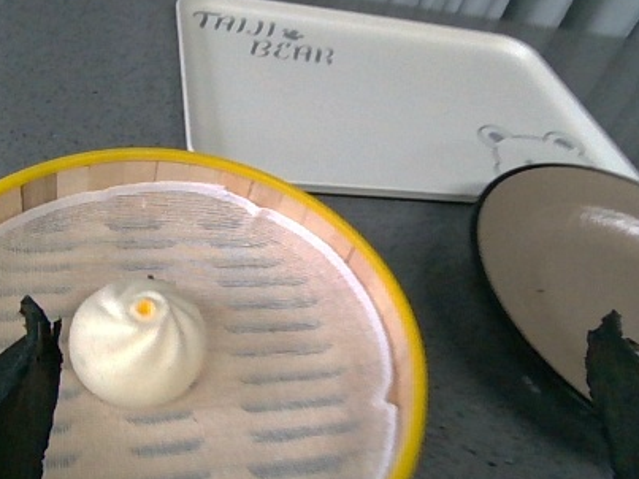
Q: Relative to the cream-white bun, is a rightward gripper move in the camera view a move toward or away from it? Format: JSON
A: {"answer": "away from"}
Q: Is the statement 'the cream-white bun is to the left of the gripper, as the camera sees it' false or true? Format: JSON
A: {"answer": "true"}
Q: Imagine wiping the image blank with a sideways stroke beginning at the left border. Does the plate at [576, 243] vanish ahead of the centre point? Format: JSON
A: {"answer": "no"}
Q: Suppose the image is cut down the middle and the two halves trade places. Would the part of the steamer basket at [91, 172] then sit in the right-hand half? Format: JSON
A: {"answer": "yes"}
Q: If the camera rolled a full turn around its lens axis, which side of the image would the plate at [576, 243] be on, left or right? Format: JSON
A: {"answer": "right"}
